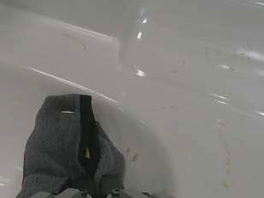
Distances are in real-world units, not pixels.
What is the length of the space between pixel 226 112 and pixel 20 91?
6.64 inches

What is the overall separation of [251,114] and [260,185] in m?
0.07

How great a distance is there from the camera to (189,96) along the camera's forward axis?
27.7cm

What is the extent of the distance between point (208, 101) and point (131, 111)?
6.3cm

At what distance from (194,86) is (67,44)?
125 millimetres

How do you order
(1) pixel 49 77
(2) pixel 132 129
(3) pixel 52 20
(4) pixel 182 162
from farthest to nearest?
(3) pixel 52 20
(1) pixel 49 77
(2) pixel 132 129
(4) pixel 182 162

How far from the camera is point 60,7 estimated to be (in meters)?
0.34

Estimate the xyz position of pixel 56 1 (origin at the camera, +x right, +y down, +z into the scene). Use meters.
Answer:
(-0.078, -0.101, 0.338)

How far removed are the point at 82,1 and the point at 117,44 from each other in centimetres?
5.8

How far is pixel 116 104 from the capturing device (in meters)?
0.26

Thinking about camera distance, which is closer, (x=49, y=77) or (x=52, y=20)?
(x=49, y=77)

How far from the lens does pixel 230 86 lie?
0.29m

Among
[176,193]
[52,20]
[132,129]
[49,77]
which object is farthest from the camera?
[52,20]

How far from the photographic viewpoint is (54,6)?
34.0 centimetres

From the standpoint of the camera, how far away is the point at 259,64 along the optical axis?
0.984 ft

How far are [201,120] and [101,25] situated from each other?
0.14 metres

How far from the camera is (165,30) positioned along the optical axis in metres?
0.31

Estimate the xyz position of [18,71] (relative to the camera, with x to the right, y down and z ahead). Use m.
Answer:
(-0.098, -0.024, 0.276)

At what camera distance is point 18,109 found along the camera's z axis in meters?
0.28

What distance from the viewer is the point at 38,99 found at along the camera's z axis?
0.28 metres

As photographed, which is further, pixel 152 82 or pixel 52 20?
pixel 52 20

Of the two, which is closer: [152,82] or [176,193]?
[176,193]

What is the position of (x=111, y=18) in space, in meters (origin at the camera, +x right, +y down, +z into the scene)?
(-0.020, -0.079, 0.328)
